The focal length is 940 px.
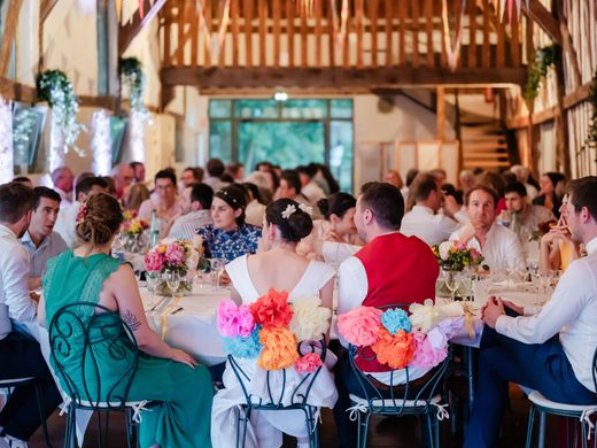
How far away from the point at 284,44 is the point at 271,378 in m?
14.6

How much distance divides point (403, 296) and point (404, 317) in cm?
30

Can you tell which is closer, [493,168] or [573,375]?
[573,375]

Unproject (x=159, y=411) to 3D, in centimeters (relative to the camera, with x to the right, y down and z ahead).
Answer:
(-62, 84, 424)

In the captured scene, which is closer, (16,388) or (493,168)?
(16,388)

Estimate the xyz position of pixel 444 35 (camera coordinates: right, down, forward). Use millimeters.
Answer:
(2086, -2692, 13268)

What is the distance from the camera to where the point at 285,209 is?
4.13m

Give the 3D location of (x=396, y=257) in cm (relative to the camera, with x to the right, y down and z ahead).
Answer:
(42, 15, 401)

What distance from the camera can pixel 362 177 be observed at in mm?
17742

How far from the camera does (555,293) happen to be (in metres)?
3.86

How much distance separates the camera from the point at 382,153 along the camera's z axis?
17.6 meters

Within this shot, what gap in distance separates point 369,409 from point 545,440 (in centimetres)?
159

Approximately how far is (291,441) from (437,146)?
11.6 metres

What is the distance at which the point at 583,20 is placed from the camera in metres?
11.6

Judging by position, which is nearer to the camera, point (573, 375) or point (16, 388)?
point (573, 375)

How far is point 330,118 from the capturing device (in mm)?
18032

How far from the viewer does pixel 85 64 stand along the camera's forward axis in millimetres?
12091

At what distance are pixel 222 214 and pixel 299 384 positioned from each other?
2176 mm

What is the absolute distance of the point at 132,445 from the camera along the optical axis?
4.97 metres

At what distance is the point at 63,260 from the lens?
4.05m

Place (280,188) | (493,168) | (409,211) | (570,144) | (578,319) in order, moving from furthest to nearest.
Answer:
(493,168) > (570,144) > (280,188) > (409,211) > (578,319)

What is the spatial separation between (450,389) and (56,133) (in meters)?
7.01

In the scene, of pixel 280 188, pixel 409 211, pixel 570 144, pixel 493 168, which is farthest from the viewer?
pixel 493 168
